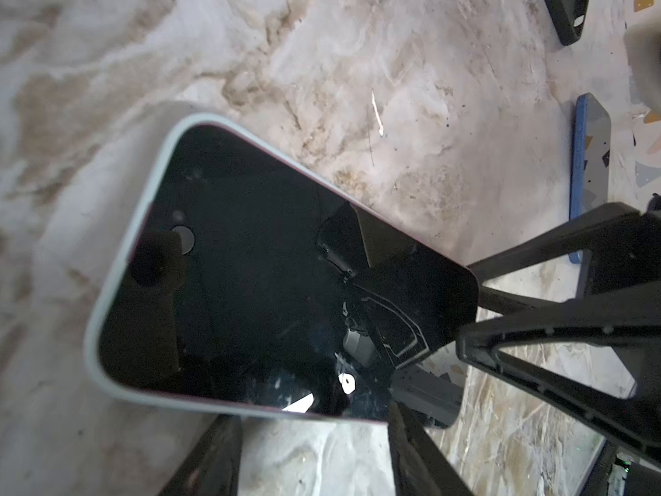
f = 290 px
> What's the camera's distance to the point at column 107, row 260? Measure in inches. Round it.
3 inches
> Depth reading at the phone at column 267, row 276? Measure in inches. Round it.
4 inches
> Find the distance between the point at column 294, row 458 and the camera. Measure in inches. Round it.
4 inches
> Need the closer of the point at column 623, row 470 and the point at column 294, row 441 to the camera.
the point at column 294, row 441
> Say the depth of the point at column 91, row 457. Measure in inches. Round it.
3 inches
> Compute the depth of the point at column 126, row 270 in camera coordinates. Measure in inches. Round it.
3 inches
